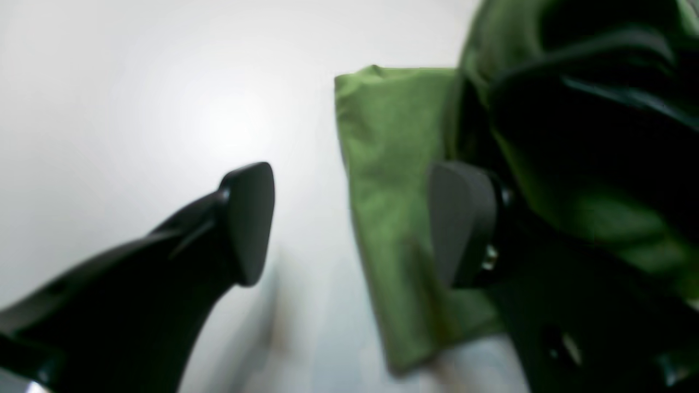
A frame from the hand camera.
How far does the camera sit from point [433, 325]? 6.3 inches
What's the range from the camera to point [321, 245]? 6.6 inches
Depth check: which is nearer the camera, point [183, 299] or point [190, 200]? Point [183, 299]
i need the depth for point [110, 140] 6.0 inches
